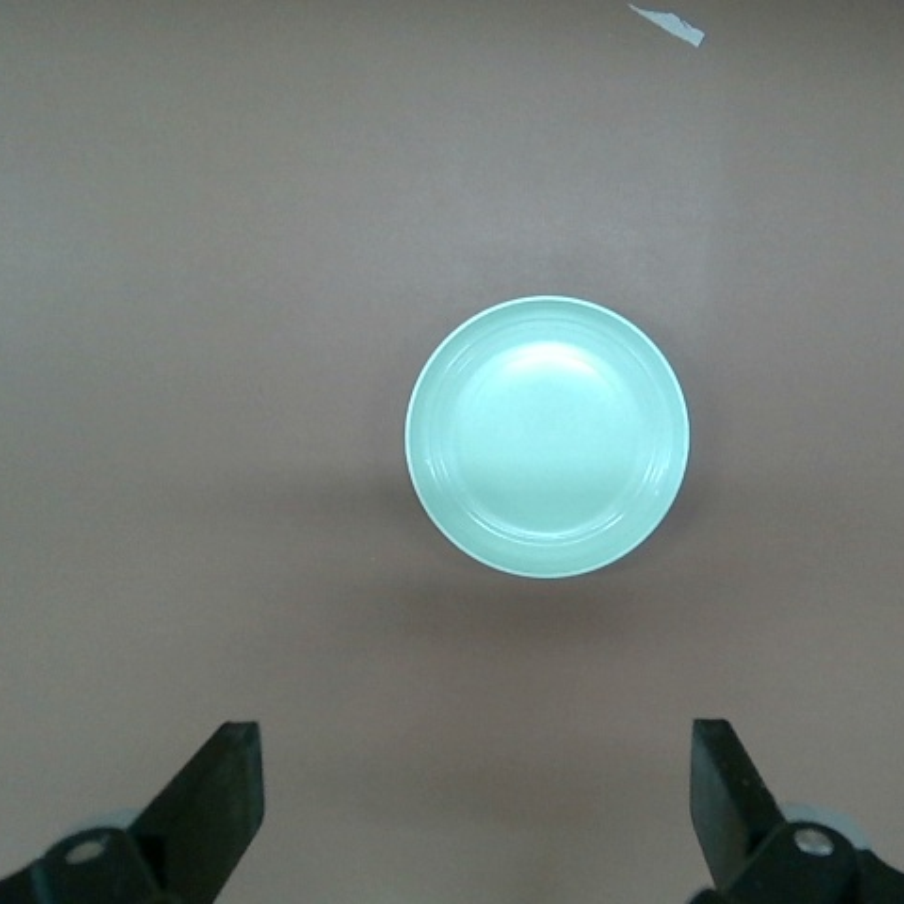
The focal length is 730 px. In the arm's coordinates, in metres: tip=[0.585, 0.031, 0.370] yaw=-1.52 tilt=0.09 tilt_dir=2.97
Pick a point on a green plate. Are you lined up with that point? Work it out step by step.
Green plate: pixel (548, 437)
Going straight down, the gripper lands at: (519, 456)
Offset right in the image ≈ 0.022 m
Offset up in the image ≈ 0.014 m
Image right, in the arm's axes = (cos(yaw), sin(yaw)) = (cos(-1.52), sin(-1.52)) = (0.051, -0.999)
Image up, in the arm's axes = (-sin(yaw), cos(yaw)) = (0.999, 0.051)
Move = offset right × image right + offset up × image up = 0.022 × (0.051, -0.999) + 0.014 × (0.999, 0.051) = (0.015, -0.021) m
Target = tip + move = (0.585, 0.031) + (0.015, -0.021) = (0.600, 0.010) m
Distance to move = √(0.015² + (-0.021)²) = 0.026 m
Lined up (within 0.02 m)? 0.026 ≥ 0.02, so no
